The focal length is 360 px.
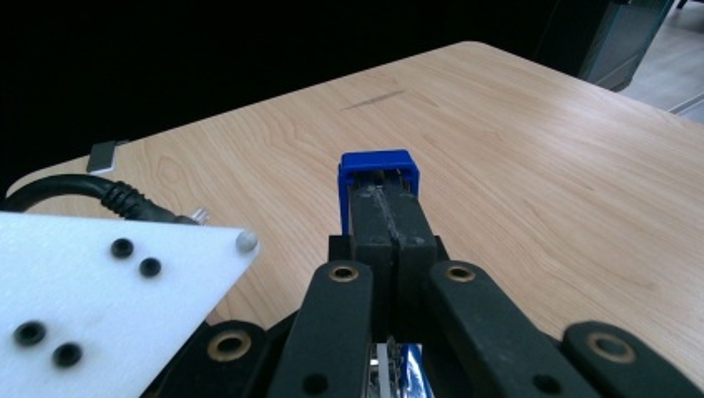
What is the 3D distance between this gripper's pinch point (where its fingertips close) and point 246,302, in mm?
149

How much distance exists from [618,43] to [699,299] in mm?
1541

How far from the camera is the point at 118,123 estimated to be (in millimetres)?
590

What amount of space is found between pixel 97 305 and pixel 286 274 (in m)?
0.173

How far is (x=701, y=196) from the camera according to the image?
11.37 inches

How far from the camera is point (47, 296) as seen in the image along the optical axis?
0.068 m

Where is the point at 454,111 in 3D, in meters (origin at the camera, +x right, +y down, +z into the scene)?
(0.112, -0.095, 0.393)

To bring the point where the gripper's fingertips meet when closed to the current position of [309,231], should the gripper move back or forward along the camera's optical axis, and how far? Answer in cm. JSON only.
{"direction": "forward", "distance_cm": 15.8}

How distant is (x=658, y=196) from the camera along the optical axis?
11.40 inches

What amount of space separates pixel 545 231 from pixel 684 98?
2032 mm

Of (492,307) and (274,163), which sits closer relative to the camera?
(492,307)

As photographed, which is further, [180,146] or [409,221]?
[180,146]

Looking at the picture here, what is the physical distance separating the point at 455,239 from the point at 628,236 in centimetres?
12.5

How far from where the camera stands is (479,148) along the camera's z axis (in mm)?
343

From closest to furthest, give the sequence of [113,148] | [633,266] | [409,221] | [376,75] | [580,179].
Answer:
1. [409,221]
2. [633,266]
3. [580,179]
4. [113,148]
5. [376,75]

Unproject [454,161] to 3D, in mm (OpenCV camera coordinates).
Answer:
(94, -34, 329)

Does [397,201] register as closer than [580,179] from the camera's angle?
Yes

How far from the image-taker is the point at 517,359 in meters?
0.050

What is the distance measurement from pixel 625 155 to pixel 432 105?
19.0cm

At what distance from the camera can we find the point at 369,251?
7.8 cm

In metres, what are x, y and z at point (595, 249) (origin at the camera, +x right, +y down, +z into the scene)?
(0.171, 0.036, 0.252)

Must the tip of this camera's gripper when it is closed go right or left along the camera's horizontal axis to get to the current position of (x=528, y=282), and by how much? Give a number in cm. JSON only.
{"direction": "right", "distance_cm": 10.6}

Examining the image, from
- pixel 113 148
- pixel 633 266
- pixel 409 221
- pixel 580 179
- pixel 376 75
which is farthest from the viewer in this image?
pixel 376 75

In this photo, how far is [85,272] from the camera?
7.3 centimetres

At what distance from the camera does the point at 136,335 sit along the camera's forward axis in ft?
0.237

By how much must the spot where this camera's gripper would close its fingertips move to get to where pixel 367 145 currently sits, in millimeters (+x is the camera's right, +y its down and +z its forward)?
(7, -59, 239)

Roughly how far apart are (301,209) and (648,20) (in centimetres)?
186.7
